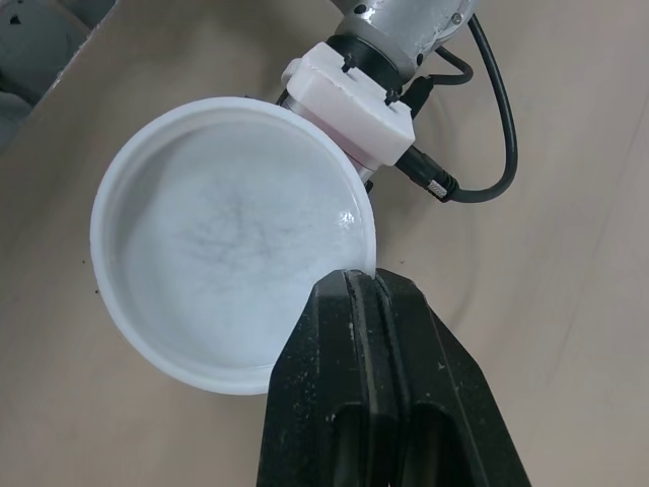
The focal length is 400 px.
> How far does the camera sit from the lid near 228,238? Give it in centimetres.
The camera is 10.8 centimeters from the lid near 228,238.
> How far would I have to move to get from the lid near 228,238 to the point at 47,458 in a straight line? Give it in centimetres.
The distance is about 18.0 centimeters.
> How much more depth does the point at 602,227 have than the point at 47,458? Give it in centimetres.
Estimated 12.4 centimeters.
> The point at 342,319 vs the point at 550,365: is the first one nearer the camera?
Yep
